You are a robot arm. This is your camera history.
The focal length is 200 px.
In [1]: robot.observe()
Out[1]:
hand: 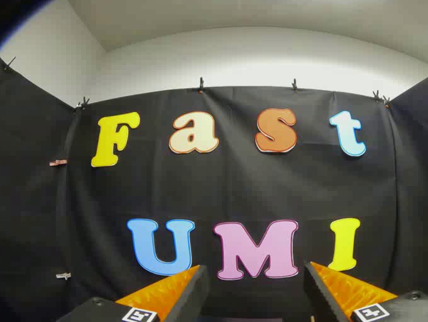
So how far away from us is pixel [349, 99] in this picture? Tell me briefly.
Roughly 88.7 cm.
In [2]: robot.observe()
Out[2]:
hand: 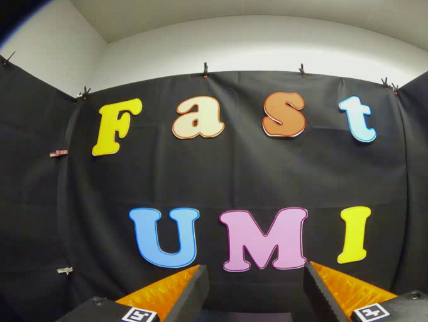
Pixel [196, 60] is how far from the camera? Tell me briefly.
Depth: 129.2 cm.
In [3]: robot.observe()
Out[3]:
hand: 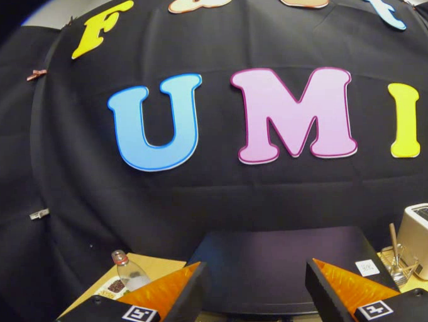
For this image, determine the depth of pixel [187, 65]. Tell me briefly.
I'd estimate 57.8 cm.
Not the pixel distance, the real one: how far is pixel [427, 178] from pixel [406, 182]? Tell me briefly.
About 14.0 cm.
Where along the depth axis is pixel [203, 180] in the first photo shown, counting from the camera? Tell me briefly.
Somewhere near 86.0 cm.
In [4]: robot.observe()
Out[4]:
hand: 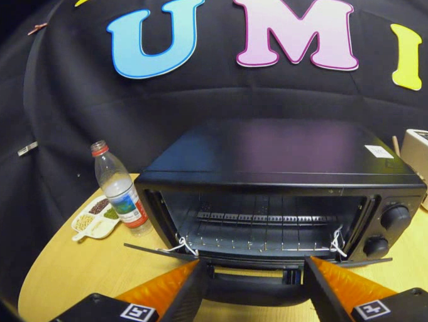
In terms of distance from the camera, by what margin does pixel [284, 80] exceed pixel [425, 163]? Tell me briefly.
I'd say 24.0 cm.
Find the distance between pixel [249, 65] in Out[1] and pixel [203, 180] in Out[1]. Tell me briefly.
I get 111.4 cm.
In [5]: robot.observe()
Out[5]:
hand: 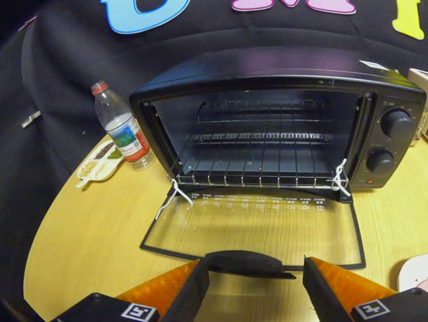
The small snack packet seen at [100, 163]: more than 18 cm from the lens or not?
Yes.
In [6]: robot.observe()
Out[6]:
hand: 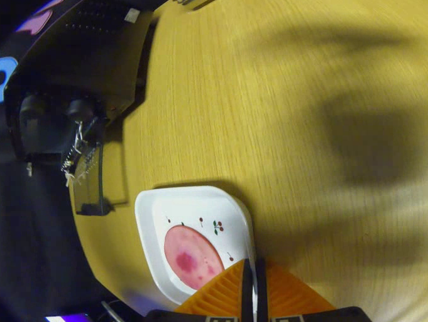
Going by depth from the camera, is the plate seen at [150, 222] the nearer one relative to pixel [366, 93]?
No.
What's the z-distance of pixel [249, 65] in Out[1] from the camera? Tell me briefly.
Its depth is about 138.4 cm.
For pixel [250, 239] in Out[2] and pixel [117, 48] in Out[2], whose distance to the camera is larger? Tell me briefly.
pixel [117, 48] in Out[2]
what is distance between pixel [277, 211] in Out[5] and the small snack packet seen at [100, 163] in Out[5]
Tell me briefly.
Straight line: 42.6 cm.
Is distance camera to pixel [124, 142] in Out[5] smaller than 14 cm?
No.
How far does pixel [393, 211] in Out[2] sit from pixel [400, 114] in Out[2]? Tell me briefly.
About 61.8 cm apart.
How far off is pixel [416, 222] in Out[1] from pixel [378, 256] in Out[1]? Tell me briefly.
That's roughly 28.7 cm.
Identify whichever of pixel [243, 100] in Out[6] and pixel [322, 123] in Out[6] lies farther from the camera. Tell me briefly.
The more distant is pixel [243, 100] in Out[6].
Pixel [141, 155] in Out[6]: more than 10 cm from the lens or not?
Yes.
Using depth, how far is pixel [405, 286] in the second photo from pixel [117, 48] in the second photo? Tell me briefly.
roughly 308.7 cm
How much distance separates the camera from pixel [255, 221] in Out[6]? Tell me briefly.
It's roughly 14.2 cm from the lens.
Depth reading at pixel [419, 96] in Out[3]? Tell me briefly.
40.7 cm or so.
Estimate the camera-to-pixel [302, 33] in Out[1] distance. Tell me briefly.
Around 150.4 cm.
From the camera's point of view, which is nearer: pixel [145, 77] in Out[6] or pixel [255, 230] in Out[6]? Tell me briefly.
Should be pixel [255, 230] in Out[6].
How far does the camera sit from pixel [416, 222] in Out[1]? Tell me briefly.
56.3 cm from the camera.
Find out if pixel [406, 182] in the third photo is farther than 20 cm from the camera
Yes.
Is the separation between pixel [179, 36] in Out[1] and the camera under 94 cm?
No.
